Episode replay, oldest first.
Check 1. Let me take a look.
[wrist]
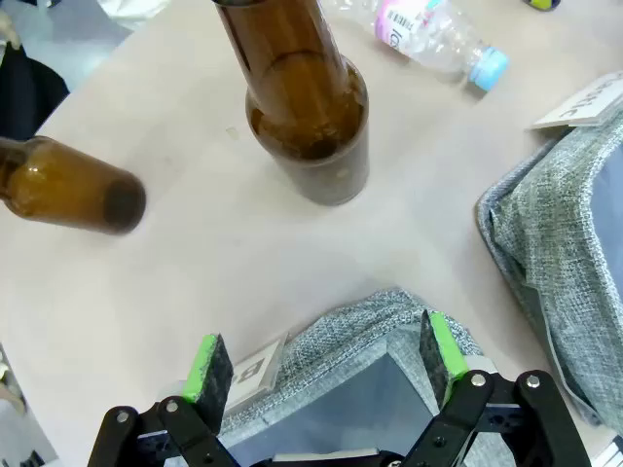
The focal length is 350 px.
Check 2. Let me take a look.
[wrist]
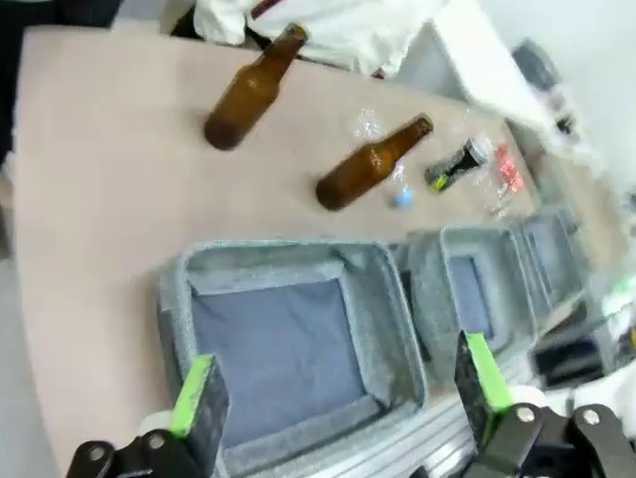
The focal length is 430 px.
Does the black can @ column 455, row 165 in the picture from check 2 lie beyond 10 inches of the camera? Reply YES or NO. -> YES.
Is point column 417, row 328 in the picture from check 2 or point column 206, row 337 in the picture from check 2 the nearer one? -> Point column 206, row 337 in the picture from check 2.
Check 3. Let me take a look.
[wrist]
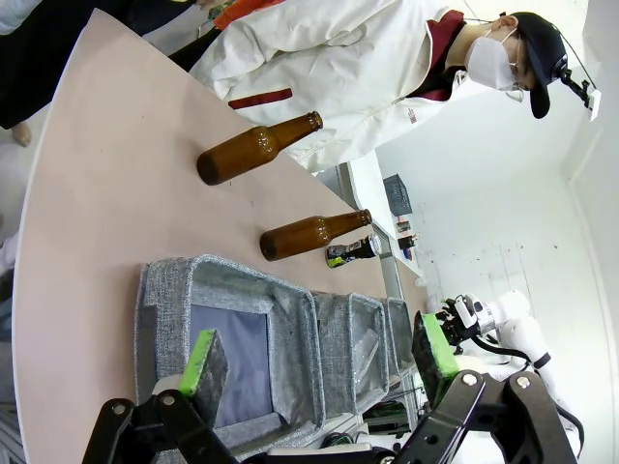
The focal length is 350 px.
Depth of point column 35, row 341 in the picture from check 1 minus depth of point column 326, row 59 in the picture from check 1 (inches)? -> 6.8 inches.
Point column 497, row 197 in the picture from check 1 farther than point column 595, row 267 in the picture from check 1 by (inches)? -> 4.2 inches.
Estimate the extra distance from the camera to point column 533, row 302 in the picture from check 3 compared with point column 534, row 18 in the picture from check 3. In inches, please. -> 95.2 inches.
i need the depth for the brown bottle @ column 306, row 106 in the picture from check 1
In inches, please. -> 4.7 inches.
